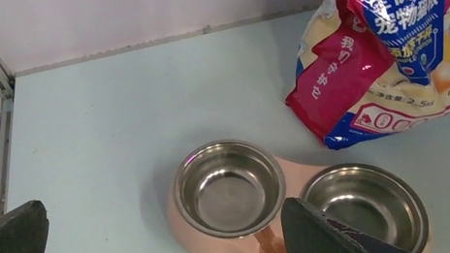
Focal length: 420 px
1. Tell me how much farther the gripper must advance to line up with the bag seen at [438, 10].
301 millimetres
2. Would you say the bag is left or right of the gripper?
right
